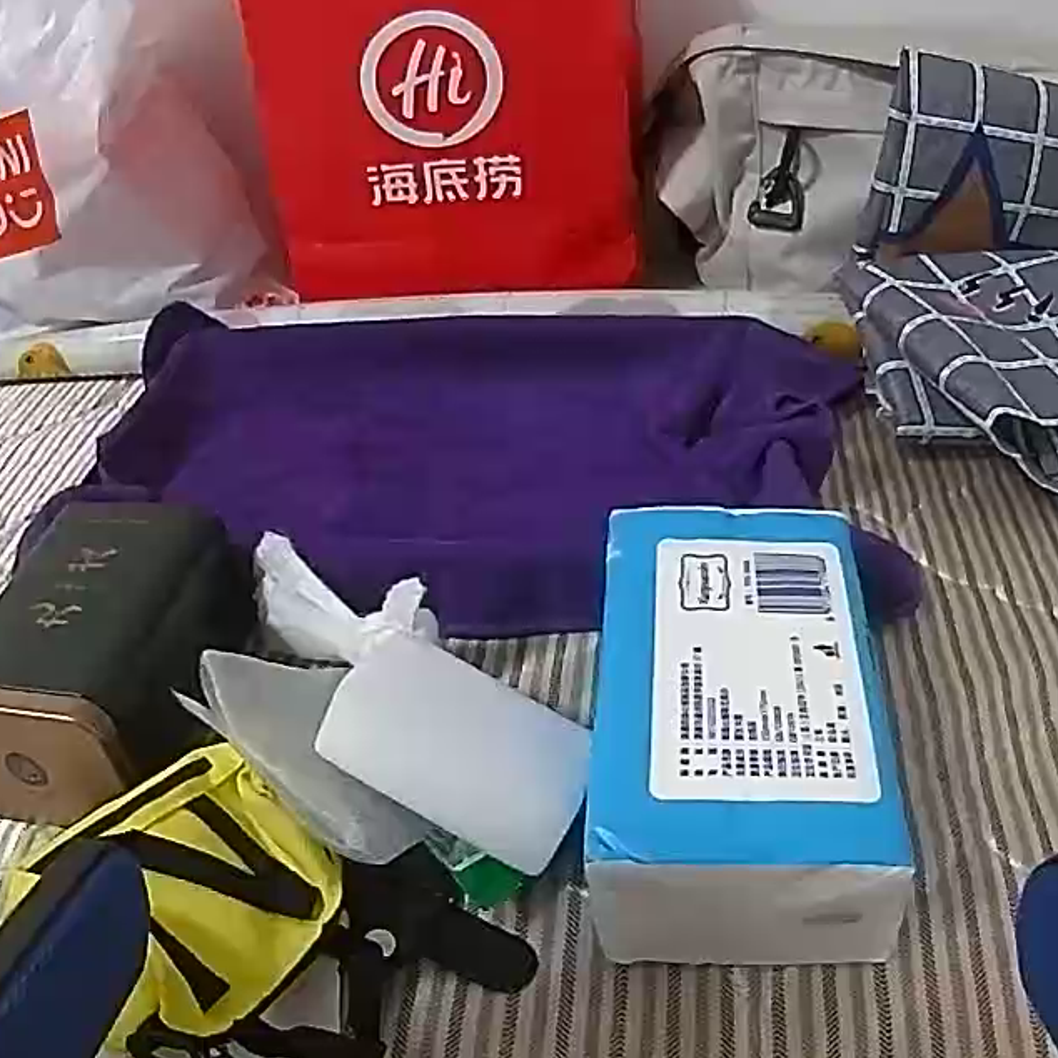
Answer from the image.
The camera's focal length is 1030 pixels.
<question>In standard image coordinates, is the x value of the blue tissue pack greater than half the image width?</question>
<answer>yes</answer>
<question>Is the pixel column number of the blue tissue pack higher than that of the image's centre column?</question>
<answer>yes</answer>
